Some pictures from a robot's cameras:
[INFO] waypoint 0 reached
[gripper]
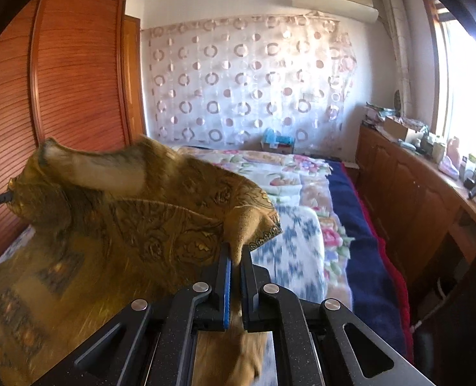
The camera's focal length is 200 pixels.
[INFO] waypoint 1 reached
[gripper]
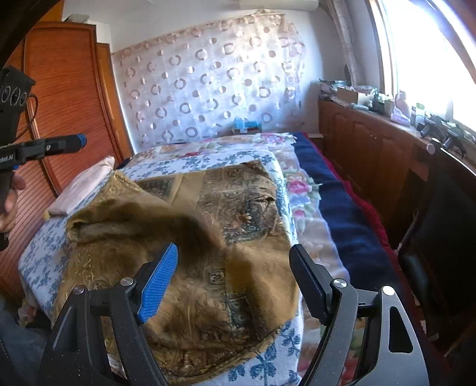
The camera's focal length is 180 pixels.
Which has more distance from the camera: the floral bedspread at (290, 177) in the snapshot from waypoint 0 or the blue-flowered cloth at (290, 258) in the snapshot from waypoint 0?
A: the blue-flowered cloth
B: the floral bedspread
B: the floral bedspread

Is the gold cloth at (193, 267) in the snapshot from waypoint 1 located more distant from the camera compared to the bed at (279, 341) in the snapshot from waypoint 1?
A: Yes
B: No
A: Yes

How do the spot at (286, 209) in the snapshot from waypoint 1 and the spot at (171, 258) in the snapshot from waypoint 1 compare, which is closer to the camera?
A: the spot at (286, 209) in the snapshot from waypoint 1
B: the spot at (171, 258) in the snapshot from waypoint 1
B: the spot at (171, 258) in the snapshot from waypoint 1

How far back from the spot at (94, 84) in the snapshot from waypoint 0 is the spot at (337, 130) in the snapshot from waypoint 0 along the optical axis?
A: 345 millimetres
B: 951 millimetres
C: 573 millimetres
B: 951 millimetres

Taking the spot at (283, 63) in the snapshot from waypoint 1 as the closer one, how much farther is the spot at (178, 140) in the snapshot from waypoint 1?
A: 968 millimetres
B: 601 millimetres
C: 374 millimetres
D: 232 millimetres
B: 601 millimetres

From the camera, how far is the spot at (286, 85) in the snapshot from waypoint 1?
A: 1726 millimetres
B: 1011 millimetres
A: 1726 millimetres

